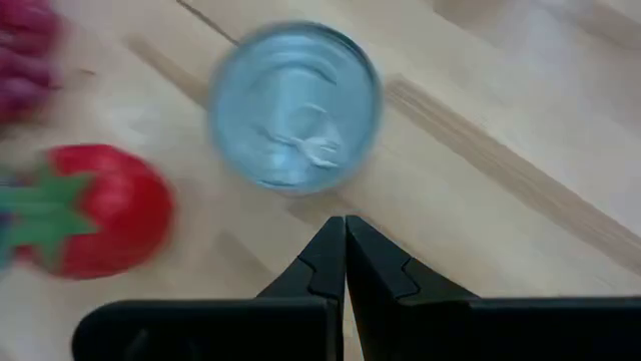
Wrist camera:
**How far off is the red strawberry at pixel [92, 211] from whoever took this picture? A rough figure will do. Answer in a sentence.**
From the lens, the red strawberry at pixel [92, 211] is about 13 centimetres away.

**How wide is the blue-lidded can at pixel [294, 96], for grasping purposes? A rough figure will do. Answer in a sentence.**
The width of the blue-lidded can at pixel [294, 96] is 8 centimetres.

